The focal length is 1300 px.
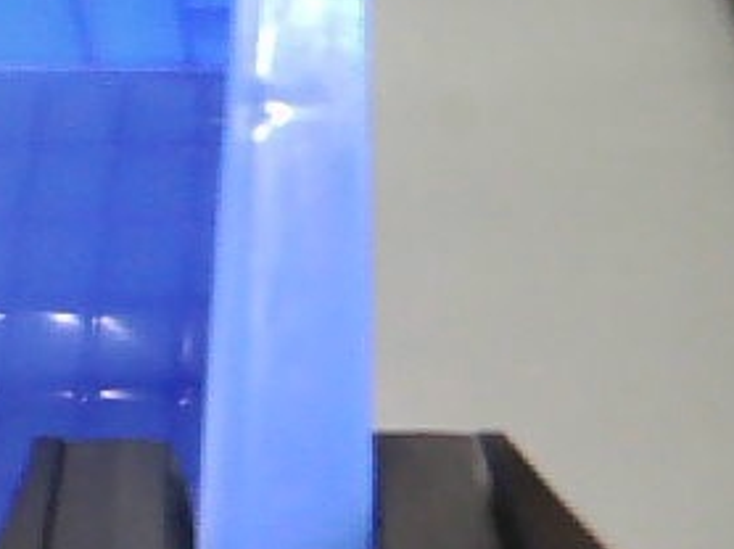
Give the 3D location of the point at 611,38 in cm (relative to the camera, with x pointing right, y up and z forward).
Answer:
(22.4, 21.8, 121.3)

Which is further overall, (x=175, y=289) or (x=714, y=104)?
(x=714, y=104)

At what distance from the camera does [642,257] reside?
1105mm

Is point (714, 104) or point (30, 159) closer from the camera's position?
point (30, 159)

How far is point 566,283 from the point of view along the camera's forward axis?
109.6 centimetres

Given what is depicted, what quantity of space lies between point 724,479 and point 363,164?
0.988 metres

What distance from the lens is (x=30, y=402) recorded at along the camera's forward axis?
292mm

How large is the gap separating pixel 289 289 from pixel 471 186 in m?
1.016

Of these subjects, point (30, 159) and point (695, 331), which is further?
point (695, 331)

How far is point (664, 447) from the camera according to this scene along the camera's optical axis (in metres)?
1.069

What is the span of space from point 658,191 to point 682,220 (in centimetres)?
3.1

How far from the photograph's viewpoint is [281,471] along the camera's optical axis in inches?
4.29

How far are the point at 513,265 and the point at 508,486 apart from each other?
1002 millimetres

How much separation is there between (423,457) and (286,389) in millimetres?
13

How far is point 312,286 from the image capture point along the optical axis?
0.407ft

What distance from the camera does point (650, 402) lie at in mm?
1075

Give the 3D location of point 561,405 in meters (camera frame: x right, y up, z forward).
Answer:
(0.153, -0.103, 1.072)

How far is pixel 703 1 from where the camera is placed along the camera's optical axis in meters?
1.234

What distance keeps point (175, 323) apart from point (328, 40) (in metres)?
0.168

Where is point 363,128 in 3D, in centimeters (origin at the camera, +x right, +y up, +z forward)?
(0.0, 1.6, 13.9)

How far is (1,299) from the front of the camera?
30.6 cm
